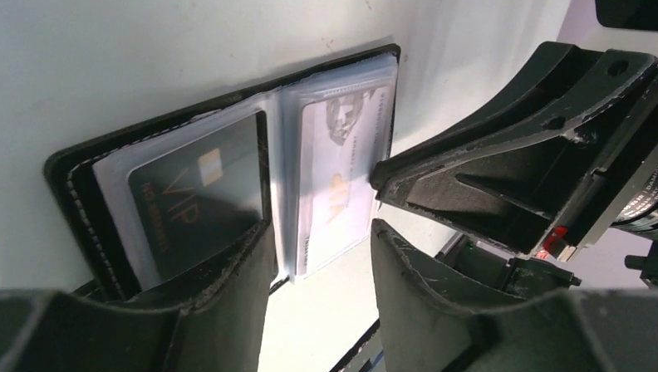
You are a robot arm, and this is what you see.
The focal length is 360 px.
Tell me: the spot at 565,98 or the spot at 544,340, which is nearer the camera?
spot at 544,340
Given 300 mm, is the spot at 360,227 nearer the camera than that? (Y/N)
Y
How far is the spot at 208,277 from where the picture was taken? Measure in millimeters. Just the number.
85
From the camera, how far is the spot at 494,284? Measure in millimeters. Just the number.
489
